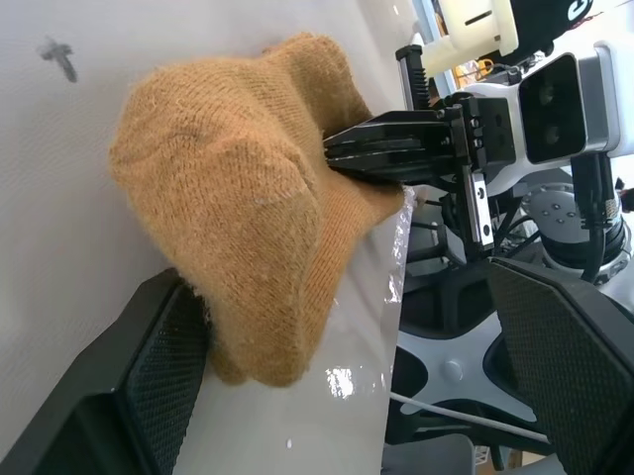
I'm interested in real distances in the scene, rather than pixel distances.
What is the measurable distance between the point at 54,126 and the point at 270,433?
97 millimetres

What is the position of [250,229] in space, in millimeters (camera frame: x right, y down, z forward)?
(-11, -2, 64)

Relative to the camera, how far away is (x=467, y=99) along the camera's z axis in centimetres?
18.9

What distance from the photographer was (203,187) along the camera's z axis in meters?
0.07

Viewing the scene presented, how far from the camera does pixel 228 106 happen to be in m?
0.07

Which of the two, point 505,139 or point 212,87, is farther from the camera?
point 505,139

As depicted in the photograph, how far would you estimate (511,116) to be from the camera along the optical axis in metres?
0.20

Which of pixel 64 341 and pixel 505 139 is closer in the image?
pixel 64 341

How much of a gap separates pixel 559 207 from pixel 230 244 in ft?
0.90

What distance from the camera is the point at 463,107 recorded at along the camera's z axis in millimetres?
190

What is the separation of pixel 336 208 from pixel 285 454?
83mm

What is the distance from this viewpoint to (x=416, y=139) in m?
0.19

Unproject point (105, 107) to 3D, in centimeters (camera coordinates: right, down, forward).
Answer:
(-5.0, -3.2, 9.2)

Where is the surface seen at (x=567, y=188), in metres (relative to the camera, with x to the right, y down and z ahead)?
(0.165, -0.034, 0.255)

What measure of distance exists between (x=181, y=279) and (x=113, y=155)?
0.03 meters

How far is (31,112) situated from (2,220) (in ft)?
0.08

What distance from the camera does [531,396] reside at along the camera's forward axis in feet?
0.26

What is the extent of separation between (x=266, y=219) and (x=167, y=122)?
26mm

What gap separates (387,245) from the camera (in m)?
0.24

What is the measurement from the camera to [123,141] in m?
0.07
